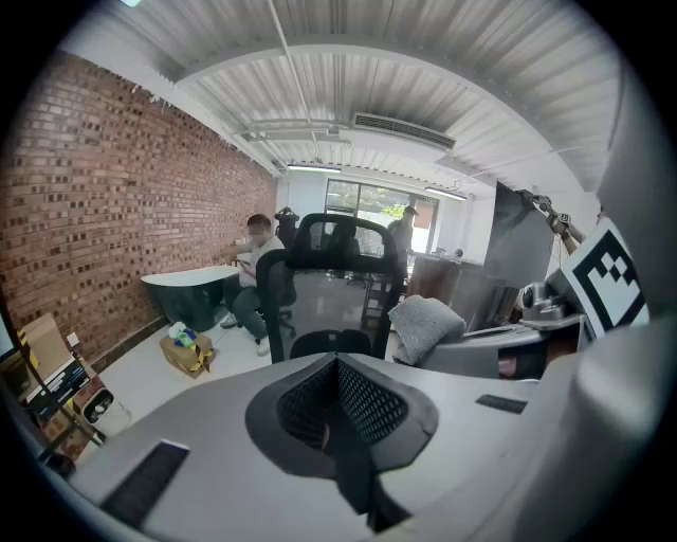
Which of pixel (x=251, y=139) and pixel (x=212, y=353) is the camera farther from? Pixel (x=251, y=139)
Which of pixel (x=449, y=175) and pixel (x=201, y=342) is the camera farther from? Pixel (x=449, y=175)
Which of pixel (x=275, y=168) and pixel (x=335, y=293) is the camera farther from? Pixel (x=275, y=168)
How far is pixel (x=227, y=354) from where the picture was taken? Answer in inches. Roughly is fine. 45 inches
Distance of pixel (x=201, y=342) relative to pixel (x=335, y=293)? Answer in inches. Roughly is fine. 50 inches
